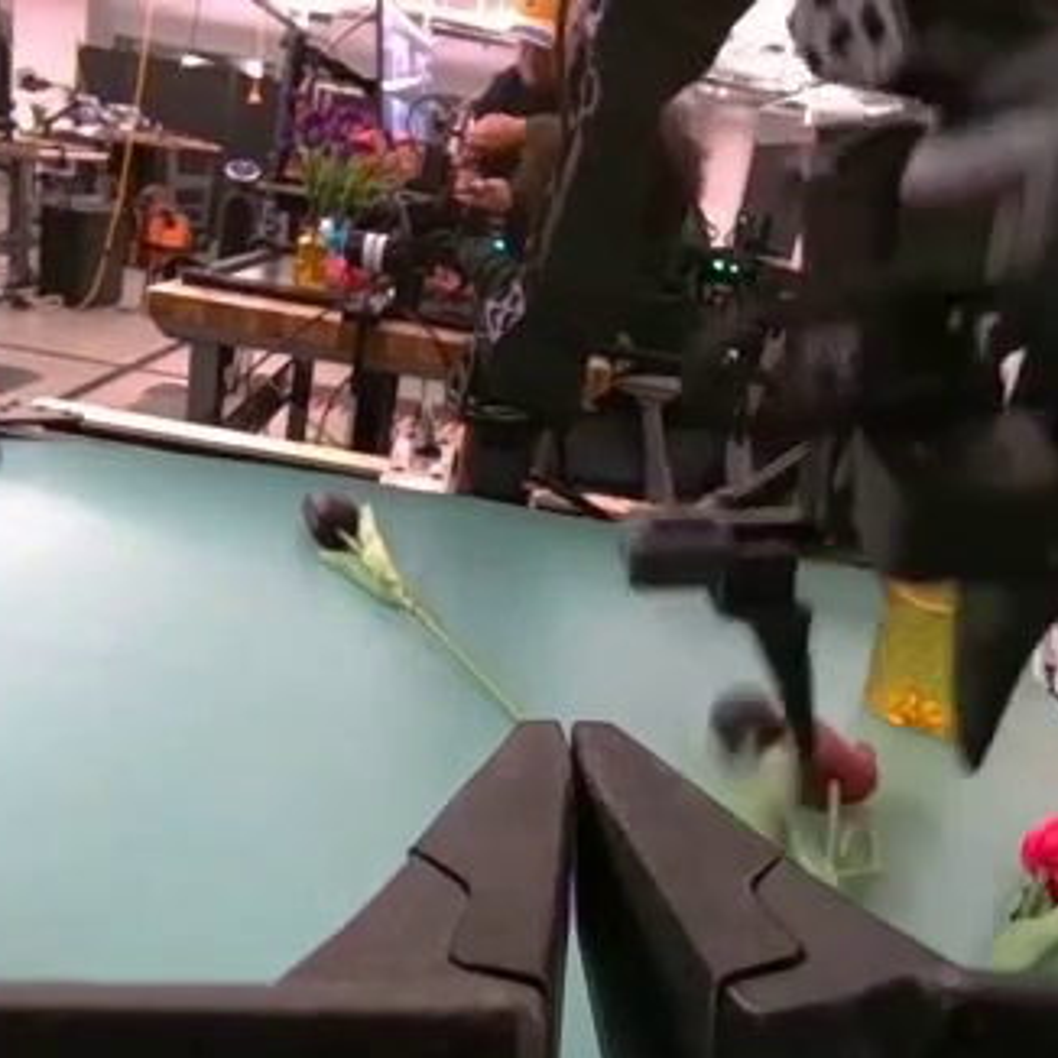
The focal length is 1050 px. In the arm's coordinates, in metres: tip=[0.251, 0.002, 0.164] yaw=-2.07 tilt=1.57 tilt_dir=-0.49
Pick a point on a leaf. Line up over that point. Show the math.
Leaf: pixel (1033, 939)
Spot straight below the gripper: below the picture
Gap right in the picture ≈ 0.230 m
Gap up in the picture ≈ 0.237 m
Picture right, in the arm's axes = (cos(yaw), sin(yaw)) = (cos(-2.07), sin(-2.07)) = (-0.479, -0.878)
Picture up, in the arm's axes = (-sin(yaw), cos(yaw)) = (0.878, -0.479)
Move = gap right × picture right + gap up × picture up = 0.230 × (-0.479, -0.878) + 0.237 × (0.878, -0.479) = (0.098, -0.315) m
New position = tip + move = (0.251, 0.002) + (0.098, -0.315) = (0.349, -0.313) m
Distance to move = √(0.098² + (-0.315)²) = 0.330 m
Lined up before the move (within 0.02 m)? 0.330 ≥ 0.02, so no
